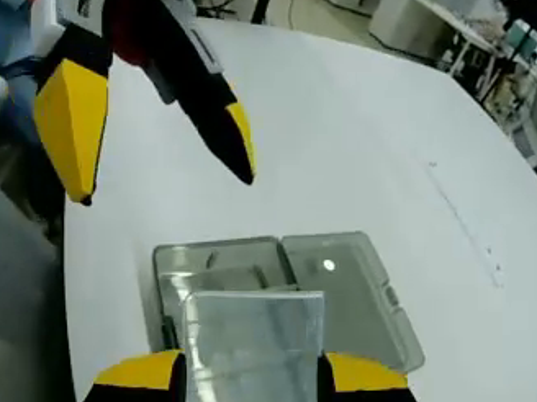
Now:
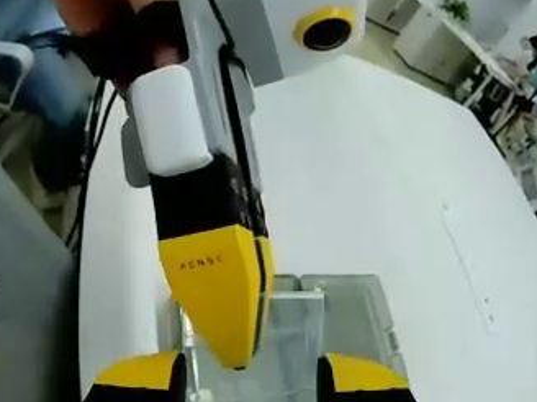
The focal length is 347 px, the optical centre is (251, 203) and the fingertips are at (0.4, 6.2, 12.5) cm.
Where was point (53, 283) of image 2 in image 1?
[36, 273]
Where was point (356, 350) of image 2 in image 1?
[353, 319]
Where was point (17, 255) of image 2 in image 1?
out of view
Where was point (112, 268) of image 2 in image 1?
[95, 255]
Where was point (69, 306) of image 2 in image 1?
[55, 294]
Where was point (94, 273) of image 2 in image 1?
[77, 261]
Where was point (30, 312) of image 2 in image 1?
[14, 299]
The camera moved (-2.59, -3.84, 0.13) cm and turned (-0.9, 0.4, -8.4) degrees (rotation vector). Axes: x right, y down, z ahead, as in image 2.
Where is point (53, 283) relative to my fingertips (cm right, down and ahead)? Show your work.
In image 1: (36, 273)
Lens distortion: too large to triangulate
Depth by eye: about 25.1 cm
Right of the camera: about -16.6 cm
Down from the camera: about 6.7 cm
From the fingertips = (right, down, depth) - fingertips = (-16.6, 6.7, 25.1) - (0.4, 6.2, 12.5) = (-17.0, 0.5, 12.6) cm
Between the fingers? no
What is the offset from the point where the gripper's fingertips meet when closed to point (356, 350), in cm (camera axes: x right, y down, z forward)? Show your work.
In image 1: (353, 319)
Lens distortion: too large to triangulate
Depth by eye: about 31.8 cm
Right of the camera: about 10.6 cm
Down from the camera: about 15.0 cm
From the fingertips = (right, down, depth) - fingertips = (10.6, 15.0, 31.8) - (0.4, 6.2, 12.5) = (10.2, 8.8, 19.3) cm
Between the fingers? no
